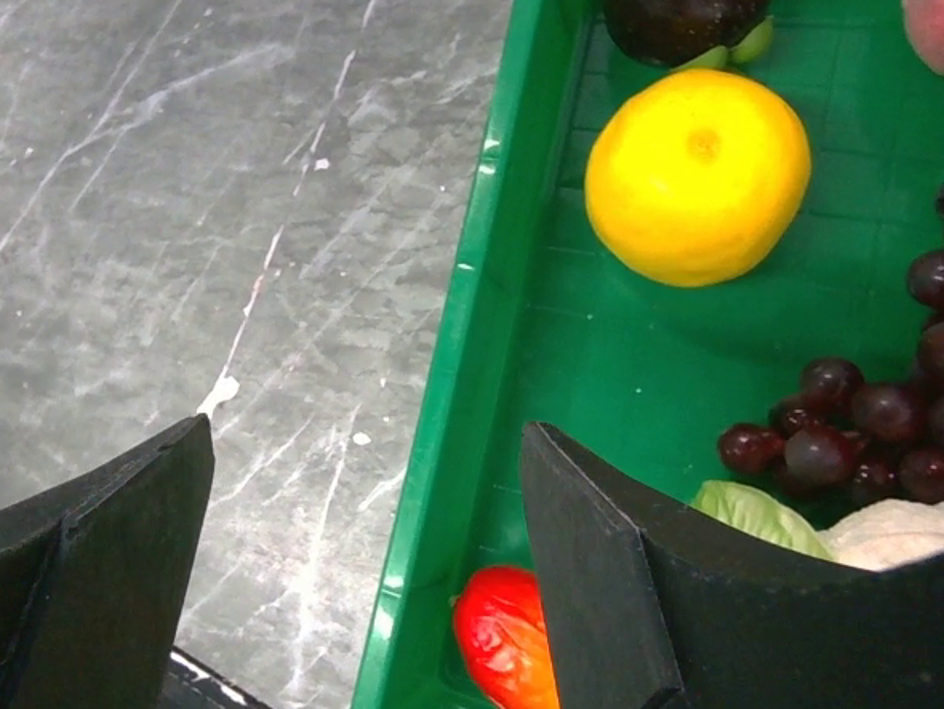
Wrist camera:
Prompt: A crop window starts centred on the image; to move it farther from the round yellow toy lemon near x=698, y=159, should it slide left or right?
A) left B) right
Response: A) left

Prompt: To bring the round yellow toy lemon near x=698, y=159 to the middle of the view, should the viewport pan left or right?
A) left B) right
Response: B) right

